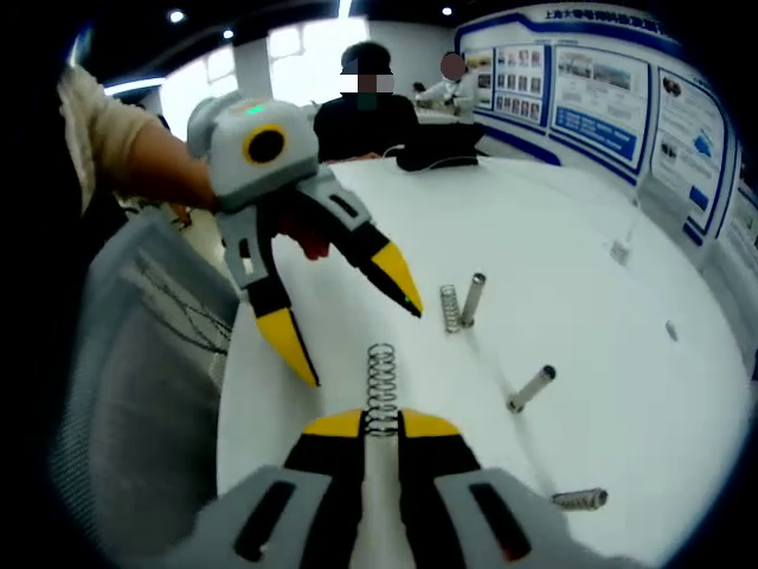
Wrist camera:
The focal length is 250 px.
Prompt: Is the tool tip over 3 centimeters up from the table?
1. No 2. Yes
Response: 2

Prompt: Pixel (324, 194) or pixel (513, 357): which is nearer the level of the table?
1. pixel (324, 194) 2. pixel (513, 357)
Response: 2

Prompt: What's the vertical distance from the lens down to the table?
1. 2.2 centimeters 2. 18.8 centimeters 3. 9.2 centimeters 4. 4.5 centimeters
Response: 2

